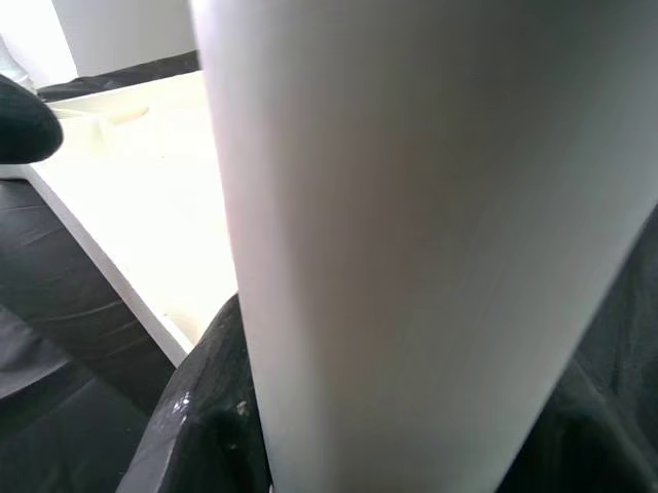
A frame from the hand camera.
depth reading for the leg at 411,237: 48 millimetres
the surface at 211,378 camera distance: 60 millimetres
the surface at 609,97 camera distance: 40 millimetres
